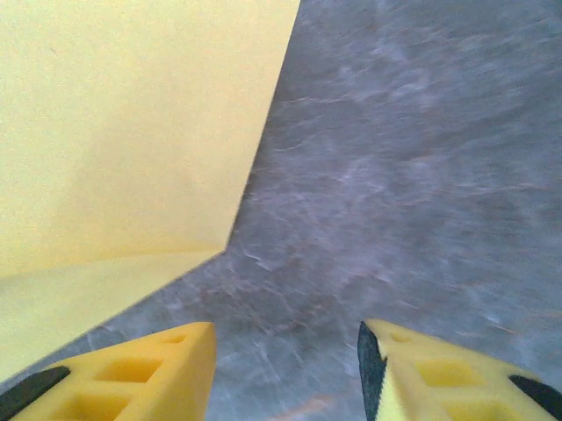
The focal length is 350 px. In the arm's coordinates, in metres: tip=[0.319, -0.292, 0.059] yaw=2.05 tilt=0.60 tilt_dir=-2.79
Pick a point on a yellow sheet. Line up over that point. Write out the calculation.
Yellow sheet: at (135, 101)
Going straight down, the gripper lands at: (272, 313)
Offset right in the image ≈ -0.057 m
Offset up in the image ≈ 0.087 m
Image right, in the arm's axes = (cos(yaw), sin(yaw)) = (cos(2.05), sin(2.05)) = (-0.461, 0.887)
Image up, in the arm's axes = (-sin(yaw), cos(yaw)) = (-0.887, -0.461)
Move = offset right · image right + offset up · image up = -0.057 · (-0.461, 0.887) + 0.087 · (-0.887, -0.461) = (-0.051, -0.091) m
Goal = tip + move = (0.319, -0.292) + (-0.051, -0.091) = (0.268, -0.383) m
Distance to move = √((-0.051)² + (-0.091)²) = 0.104 m
Lined up already (within 0.02 m)? 0.104 ≥ 0.02, so no
